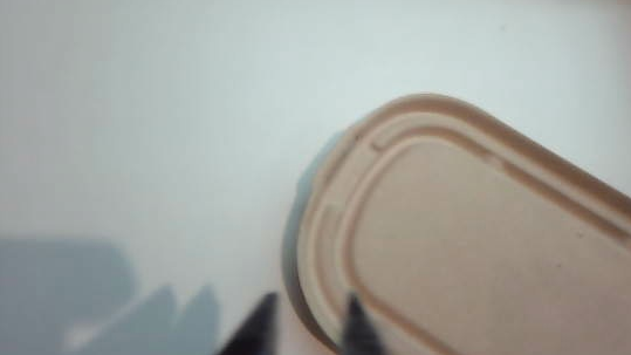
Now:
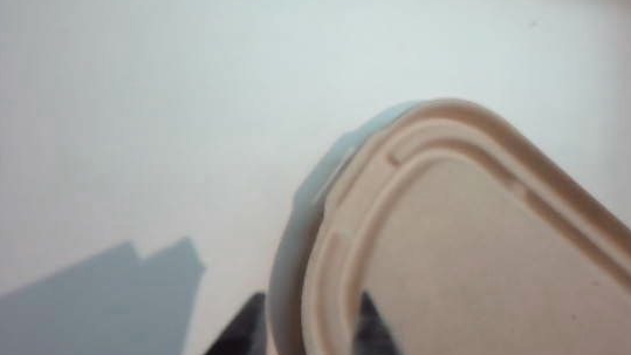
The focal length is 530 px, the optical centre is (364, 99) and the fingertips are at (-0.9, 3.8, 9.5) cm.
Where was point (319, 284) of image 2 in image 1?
[315, 245]
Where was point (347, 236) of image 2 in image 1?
[338, 208]
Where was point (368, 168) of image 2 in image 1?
[352, 154]
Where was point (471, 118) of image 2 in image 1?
[445, 109]
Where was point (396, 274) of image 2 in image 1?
[383, 234]
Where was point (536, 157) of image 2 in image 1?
[509, 135]
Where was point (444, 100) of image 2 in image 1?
[416, 95]
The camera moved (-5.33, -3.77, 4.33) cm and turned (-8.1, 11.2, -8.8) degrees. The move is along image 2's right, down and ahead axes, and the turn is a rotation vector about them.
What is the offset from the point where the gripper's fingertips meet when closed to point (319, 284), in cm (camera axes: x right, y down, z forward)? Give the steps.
Same point in image 1: (315, 245)
Lens distortion: small
Without the rotation = (315, 245) rotated by (8.1, -11.2, 8.8) degrees = (194, 154)
Shift in y = 154 - 284 = -130 px
Pixels from centre = 154 - 99 = 55 px
Depth = (focal length * move down - pixels from centre * move ahead) / shift = (530 * (-3.77) - 55 * 4.33) / (-130) = (-1998.1 - 238.15) / (-130) = -2236.25 / (-130) = 17.2 cm
Right of the camera = (x - centre x) * depth / focal length = (319 - 364) * 17.2 / 530 = -1.5 cm
Down from the camera = (y - centre y) * depth / focal length = (284 - 99) * 17.2 / 530 = 6.0 cm
From the fingertips = (right, down, depth) - fingertips = (-1.5, 6.0, 17.2) - (-0.9, 3.8, 9.5) = (-0.6, 2.2, 7.7) cm
Would the fingertips close on that exact spot? no
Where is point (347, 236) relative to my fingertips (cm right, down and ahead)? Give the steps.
Same point in image 1: (338, 208)
Lens distortion: small
Without the rotation = (338, 208) rotated by (8.1, -11.2, 8.8) degrees = (222, 121)
Shift in x = 222 - 347 = -125 px
Pixels from centre = 222 - 364 = -142 px
Depth = (focal length * move right - pixels from centre * move ahead) / shift = (530 * (-5.33) - (-142) * 4.33) / (-125) = (-2824.9 - (-614.86)) / (-125) = -2210.04 / (-125) = 17.7 cm
Right of the camera = (x - centre x) * depth / focal length = (347 - 364) * 17.7 / 530 = -0.6 cm
Down from the camera = (y - centre y) * depth / focal length = (236 - 99) * 17.7 / 530 = 4.6 cm
From the fingertips = (right, down, depth) - fingertips = (-0.6, 4.6, 17.7) - (-0.9, 3.8, 9.5) = (0.3, 0.8, 8.2) cm
Would the fingertips close on that exact spot? no
